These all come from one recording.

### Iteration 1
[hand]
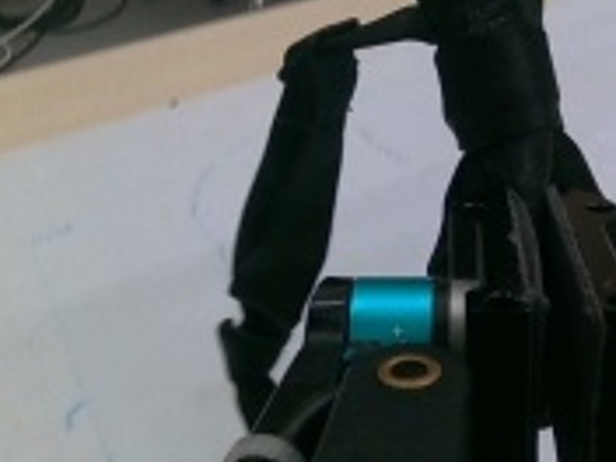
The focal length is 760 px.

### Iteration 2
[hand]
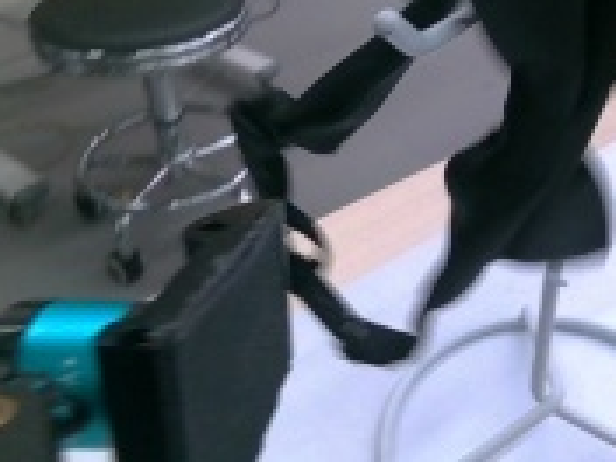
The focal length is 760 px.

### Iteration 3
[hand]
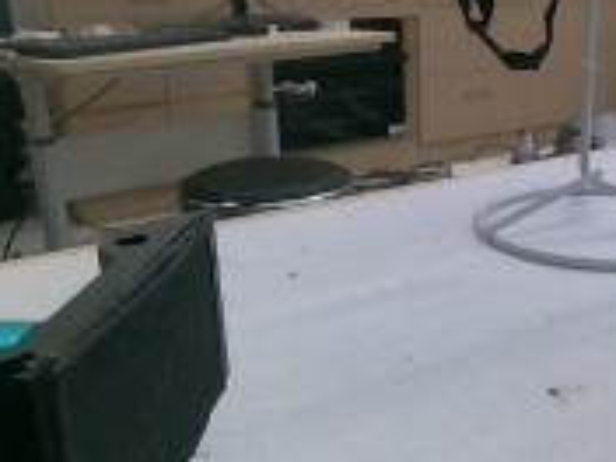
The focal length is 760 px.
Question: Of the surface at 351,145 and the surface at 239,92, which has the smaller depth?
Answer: The surface at 239,92.

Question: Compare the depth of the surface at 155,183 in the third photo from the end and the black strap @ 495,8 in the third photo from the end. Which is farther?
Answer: The surface at 155,183 in the third photo from the end.

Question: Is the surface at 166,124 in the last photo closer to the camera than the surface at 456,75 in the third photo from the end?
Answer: No.

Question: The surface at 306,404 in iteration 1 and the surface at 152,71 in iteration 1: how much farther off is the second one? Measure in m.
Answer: Around 0.282 m.

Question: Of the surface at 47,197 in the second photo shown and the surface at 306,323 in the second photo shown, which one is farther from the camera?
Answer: The surface at 47,197 in the second photo shown.

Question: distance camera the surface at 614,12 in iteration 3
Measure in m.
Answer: Around 3.190 m.

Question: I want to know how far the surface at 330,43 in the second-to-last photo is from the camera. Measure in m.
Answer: Around 2.030 m.

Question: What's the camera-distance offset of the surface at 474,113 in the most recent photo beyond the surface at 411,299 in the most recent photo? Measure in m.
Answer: Around 2.735 m.

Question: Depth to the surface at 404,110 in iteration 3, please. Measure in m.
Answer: Around 3.057 m.

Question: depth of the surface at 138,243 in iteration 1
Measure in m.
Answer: Around 0.269 m.

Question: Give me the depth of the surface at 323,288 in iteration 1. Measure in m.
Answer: Around 0.093 m.

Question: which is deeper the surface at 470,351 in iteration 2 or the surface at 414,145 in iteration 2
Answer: The surface at 414,145 in iteration 2.

